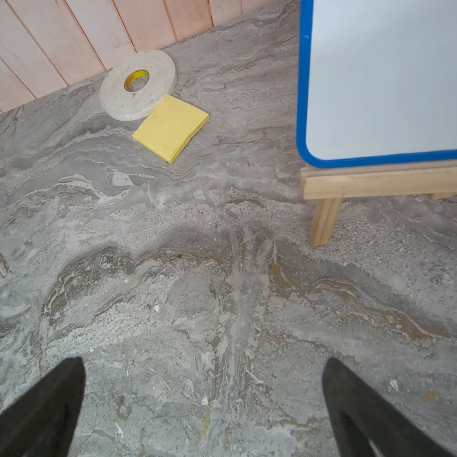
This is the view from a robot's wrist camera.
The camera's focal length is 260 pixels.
distance left right from fingers to the whiteboard @ (444,79)?
Answer:
12.5 centimeters right, approximately.
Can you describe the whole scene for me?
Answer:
A grey, marble-patterned surface with brown and white veining fills most of the view, with pale pinkish wood-look panels along the top left. A roll of whitish tape and a yellow square pad that looks like sticky notes lie near the panels, while a small whiteboard with a blue frame rests on a wooden stand at the upper right. Two dark, blurry gripper fingers poke in at the bottom corners.
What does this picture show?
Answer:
It shows a grey marbled surface holding a roll of tape, a yellow square pad and a blue-framed whiteboard on a wooden stand, seen from above a gripper's two dark fingers.
How much reach is still needed along the approach axis to get level with the whiteboard @ (444,79)?
Answer:
Approx. 8.9 centimeters.
